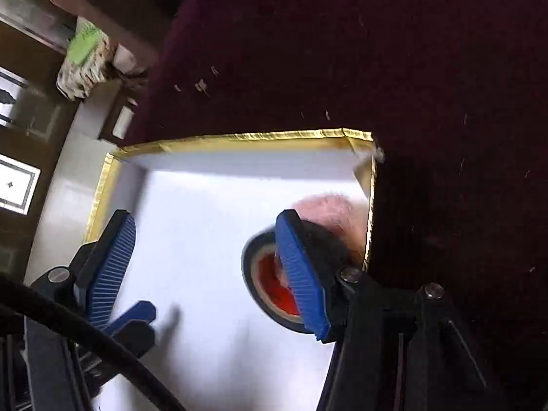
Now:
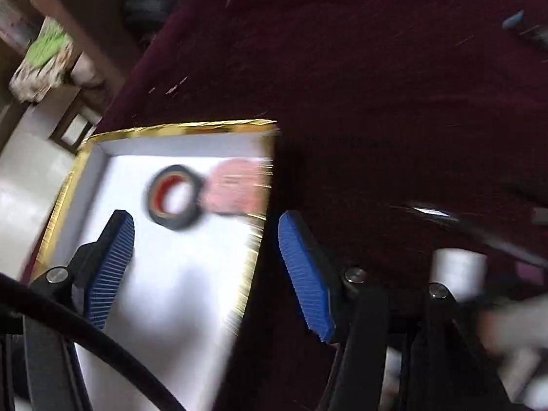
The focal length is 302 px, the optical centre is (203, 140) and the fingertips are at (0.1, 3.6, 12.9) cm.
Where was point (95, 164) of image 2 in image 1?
[129, 180]
